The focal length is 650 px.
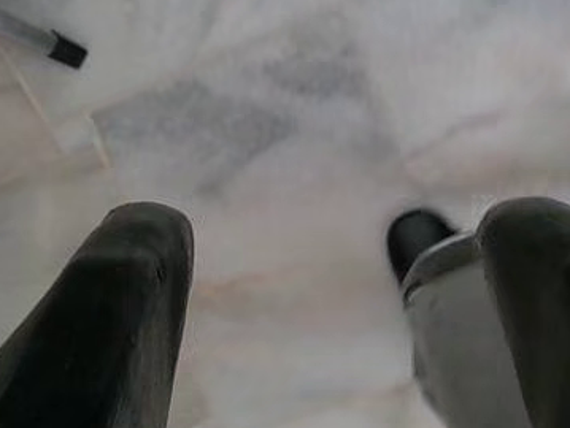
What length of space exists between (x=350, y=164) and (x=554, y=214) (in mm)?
525

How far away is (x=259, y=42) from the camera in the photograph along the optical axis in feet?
2.002

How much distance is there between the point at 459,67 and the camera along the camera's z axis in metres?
0.590

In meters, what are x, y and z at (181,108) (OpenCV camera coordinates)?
(-0.099, -0.102, 0.628)

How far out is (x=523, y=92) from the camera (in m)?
0.586

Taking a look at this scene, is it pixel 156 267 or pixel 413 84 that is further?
pixel 413 84

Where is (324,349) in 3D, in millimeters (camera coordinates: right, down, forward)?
(39, 133, 636)

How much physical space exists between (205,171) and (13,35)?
0.687 feet

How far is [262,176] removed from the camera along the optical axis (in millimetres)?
625

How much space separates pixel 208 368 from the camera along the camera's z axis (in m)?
0.654

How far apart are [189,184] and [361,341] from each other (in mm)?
226

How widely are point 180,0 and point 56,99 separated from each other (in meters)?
0.157

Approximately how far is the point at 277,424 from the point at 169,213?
59.2cm

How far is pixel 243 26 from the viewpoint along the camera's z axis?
0.611 meters

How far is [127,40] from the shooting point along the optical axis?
0.626 meters

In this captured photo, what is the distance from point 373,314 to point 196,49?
0.306 meters

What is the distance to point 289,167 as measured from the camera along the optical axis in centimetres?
62.1

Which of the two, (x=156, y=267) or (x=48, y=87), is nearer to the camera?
(x=156, y=267)

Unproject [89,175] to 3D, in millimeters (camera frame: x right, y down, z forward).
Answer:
(-193, -38, 647)

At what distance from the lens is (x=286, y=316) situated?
63.7cm

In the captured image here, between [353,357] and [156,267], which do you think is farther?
[353,357]
